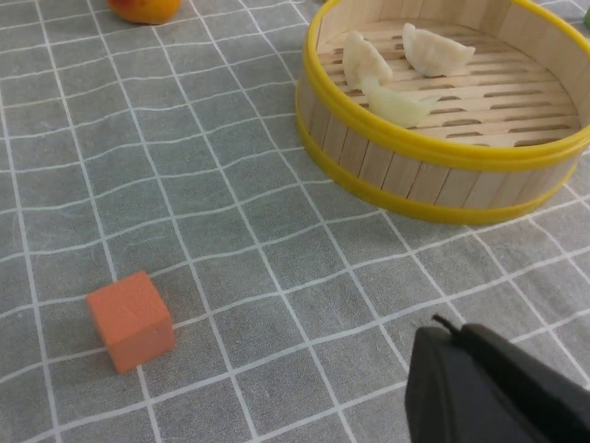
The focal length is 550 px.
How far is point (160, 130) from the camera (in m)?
0.45
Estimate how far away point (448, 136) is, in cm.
40.4
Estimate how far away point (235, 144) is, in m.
0.44
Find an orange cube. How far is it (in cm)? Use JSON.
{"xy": [129, 319], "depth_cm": 29.9}
